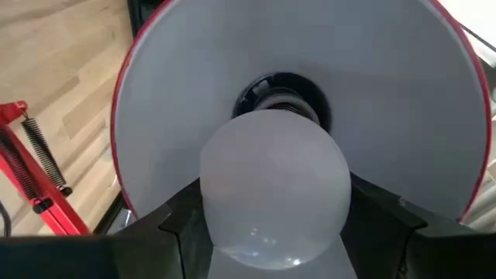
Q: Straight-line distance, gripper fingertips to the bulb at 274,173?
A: roughly 3.0 cm
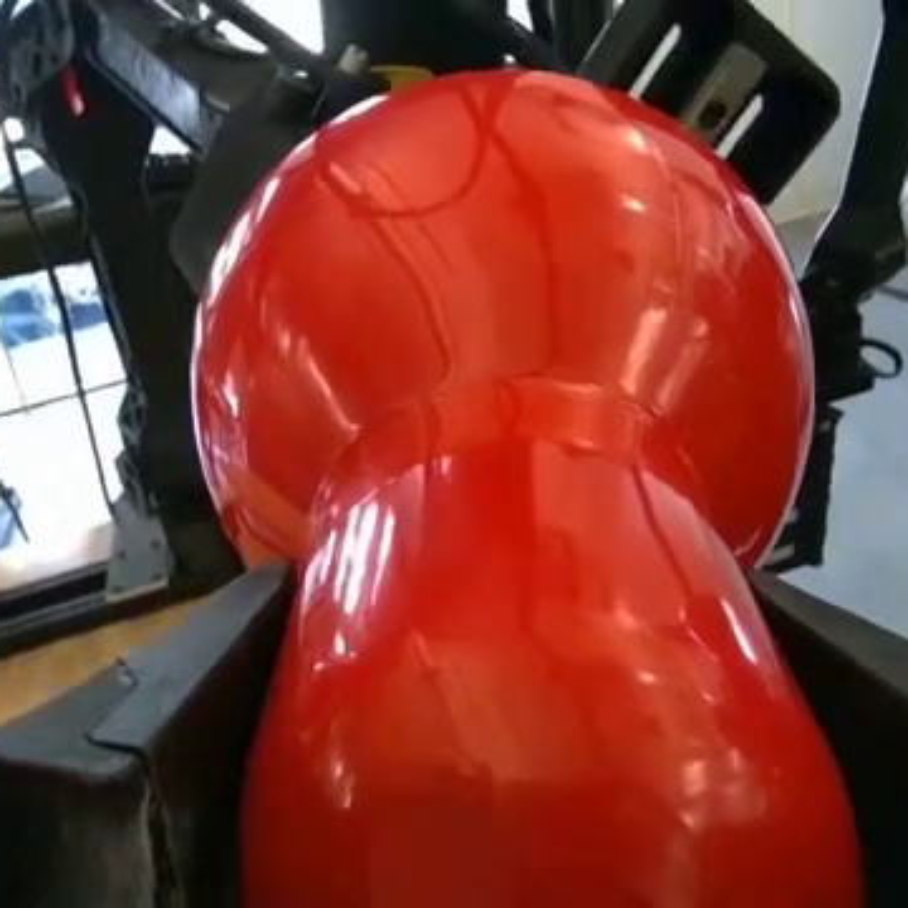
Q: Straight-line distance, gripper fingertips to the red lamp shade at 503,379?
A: roughly 3.1 cm
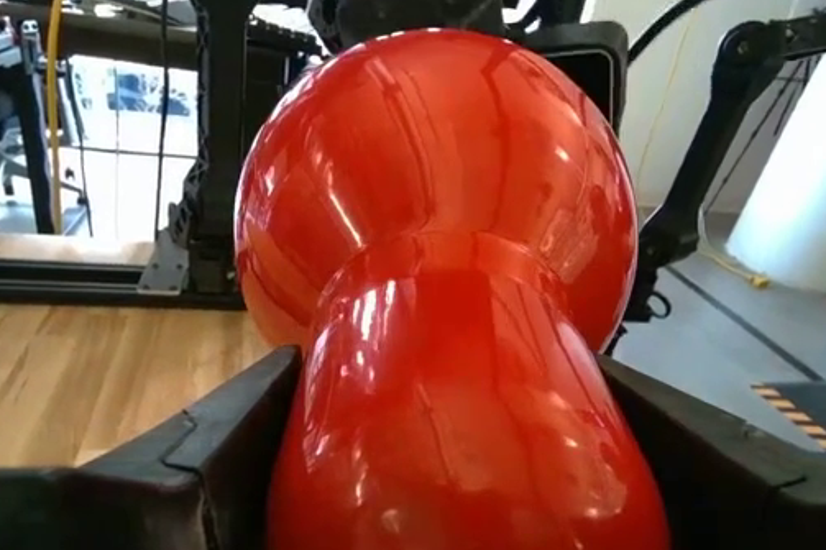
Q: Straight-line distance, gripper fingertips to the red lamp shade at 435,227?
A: roughly 3.1 cm
